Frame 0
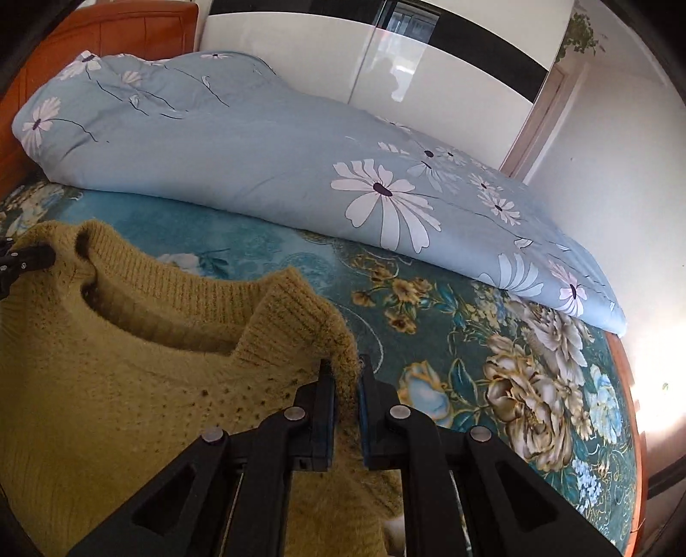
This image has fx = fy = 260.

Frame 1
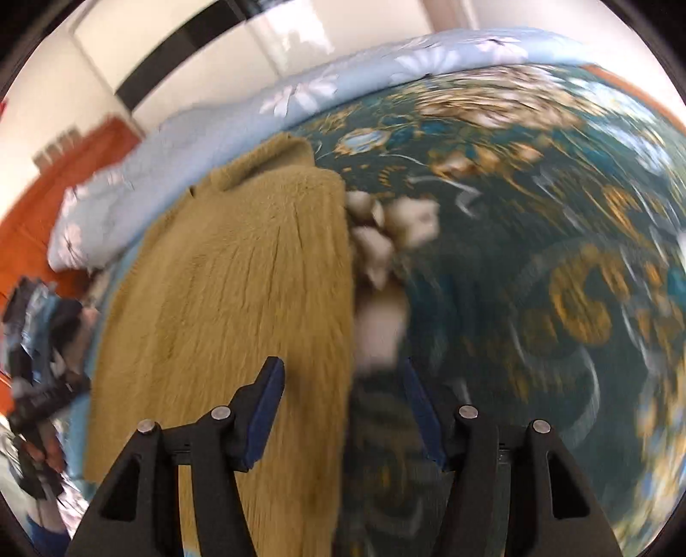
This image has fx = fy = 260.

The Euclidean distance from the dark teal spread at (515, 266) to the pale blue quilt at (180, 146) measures 123.1 centimetres.
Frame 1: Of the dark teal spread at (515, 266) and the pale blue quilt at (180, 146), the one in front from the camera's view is the dark teal spread.
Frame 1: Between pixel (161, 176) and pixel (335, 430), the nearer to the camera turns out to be pixel (335, 430).
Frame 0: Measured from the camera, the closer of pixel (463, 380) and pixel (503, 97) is pixel (463, 380).
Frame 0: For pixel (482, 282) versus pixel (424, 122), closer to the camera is pixel (482, 282).
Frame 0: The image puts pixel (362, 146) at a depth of 54.3 centimetres.
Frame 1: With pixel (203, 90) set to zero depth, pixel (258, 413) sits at -109.0 centimetres.
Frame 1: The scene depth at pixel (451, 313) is 13.0 centimetres.
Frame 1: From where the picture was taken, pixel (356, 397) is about 12.4 centimetres away.
